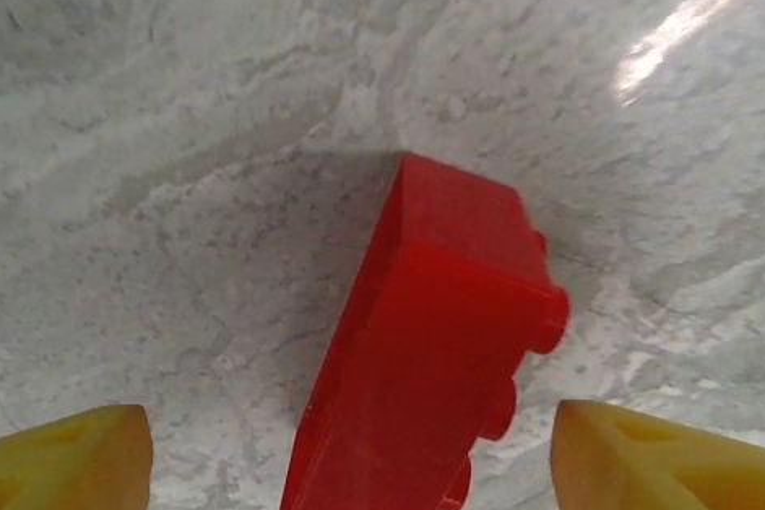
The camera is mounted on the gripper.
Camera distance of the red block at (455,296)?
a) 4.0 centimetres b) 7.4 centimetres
b
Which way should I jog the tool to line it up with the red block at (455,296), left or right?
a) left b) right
b
